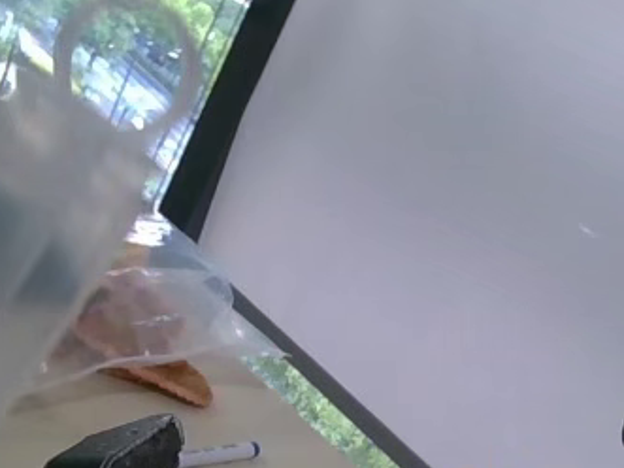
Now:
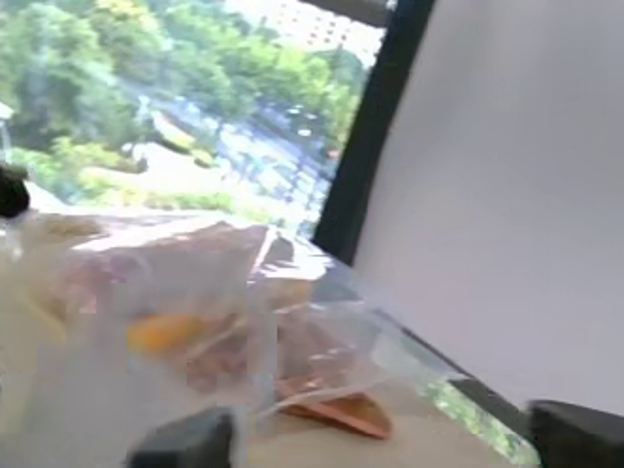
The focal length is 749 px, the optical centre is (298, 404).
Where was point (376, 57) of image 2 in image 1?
[240, 25]
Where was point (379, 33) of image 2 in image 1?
[247, 2]
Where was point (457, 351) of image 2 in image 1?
[293, 329]
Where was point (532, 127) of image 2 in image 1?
[378, 123]
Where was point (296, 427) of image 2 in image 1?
[116, 388]
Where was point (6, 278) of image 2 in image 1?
out of view
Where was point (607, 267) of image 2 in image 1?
[429, 265]
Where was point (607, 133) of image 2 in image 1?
[442, 141]
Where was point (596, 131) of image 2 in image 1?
[433, 137]
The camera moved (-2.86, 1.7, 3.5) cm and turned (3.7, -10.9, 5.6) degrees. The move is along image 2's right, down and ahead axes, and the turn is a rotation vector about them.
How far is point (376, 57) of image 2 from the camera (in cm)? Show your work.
Same point in image 1: (240, 25)
Lens distortion: small
With the camera's turn undone = (240, 25) rotated by (-3.7, 10.9, -5.6) degrees = (349, 85)
Disparity in y = 85 − 57 = 28 px
Pixels from centre = 85 − 404 = -319 px
Depth = (focal length × move down − pixels from centre × move ahead) ÷ disparity = (749 × 1.7 − (-319) × 3.5) ÷ 28 = (1273.3 − (-1116.5)) ÷ 28 = 2389.8 ÷ 28 = 85.4 cm
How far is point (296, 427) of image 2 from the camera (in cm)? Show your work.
Same point in image 1: (116, 388)
Lens distortion: small
With the camera's turn undone = (116, 388) rotated by (-3.7, 10.9, -5.6) degrees = (263, 447)
Disparity in x = 263 − 296 = -33 px
Pixels from centre = 263 − 298 = -35 px
Depth = (focal length × move right − pixels from centre × move ahead) ÷ disparity = (749 × (-2.86) − (-35) × 3.5) ÷ (-33) = (-2142.14 − (-122.5)) ÷ (-33) = -2019.64 ÷ (-33) = 61.2 cm
